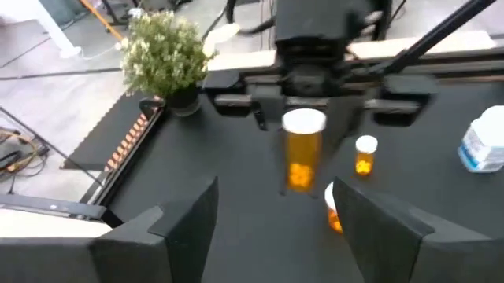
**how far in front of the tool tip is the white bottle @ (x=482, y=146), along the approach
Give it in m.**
~0.215 m.

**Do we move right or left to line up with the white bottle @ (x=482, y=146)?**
Right.

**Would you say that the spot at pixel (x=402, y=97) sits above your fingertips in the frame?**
Yes.

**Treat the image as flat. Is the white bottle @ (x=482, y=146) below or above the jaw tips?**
Above.

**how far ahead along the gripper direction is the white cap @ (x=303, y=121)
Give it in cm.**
~7.2 cm.

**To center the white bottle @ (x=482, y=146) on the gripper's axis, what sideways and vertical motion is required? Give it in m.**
0.289 m right, 0.061 m down.

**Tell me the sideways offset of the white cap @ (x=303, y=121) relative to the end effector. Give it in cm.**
2.3 cm right.

